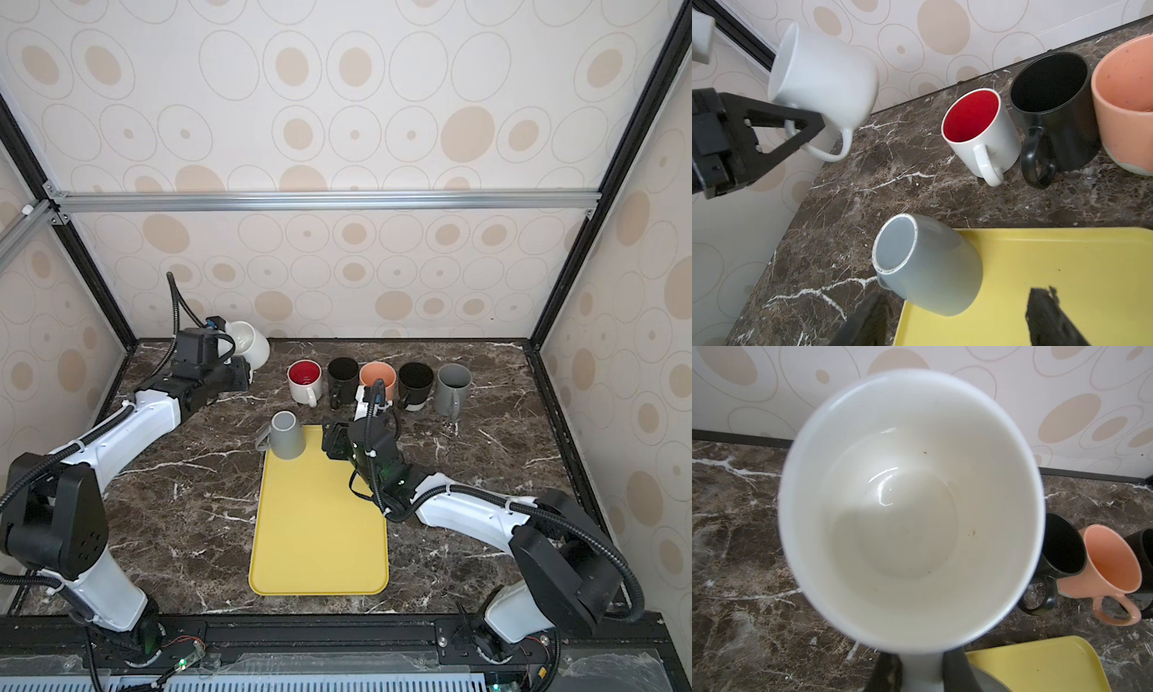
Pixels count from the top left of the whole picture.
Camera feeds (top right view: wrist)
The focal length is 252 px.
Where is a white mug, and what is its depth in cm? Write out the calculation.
Pixel: (824, 81)
Edge pixels: (771, 70), (866, 117)
Span in pixels = √((866 − 771)² + (117 − 70)²) = 106 px
Physical span ≈ 10.7 cm
Depth = focal length × physical span / span in pixels = 252 × 10.7 / 106 = 25.4 cm
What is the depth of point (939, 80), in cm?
57.7
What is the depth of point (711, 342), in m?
0.486
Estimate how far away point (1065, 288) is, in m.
0.228
